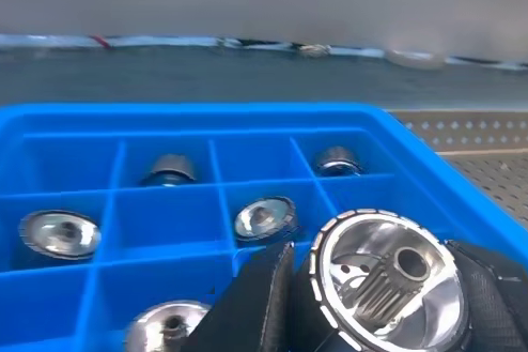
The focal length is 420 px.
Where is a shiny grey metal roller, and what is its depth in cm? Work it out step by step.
Position in the image: (379, 315)
Opposite edges: (291, 345), (452, 257)
Apparent size = sqrt((452 - 291)^2 + (345 - 257)^2) = 183 px
Actual size ≈ 3.9 cm
Depth = focal length * actual size / apparent size = 420 * 3.9 / 183 = 9.0 cm
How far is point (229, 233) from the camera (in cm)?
18.6
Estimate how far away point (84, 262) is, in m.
0.18
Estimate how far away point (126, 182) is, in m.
0.24
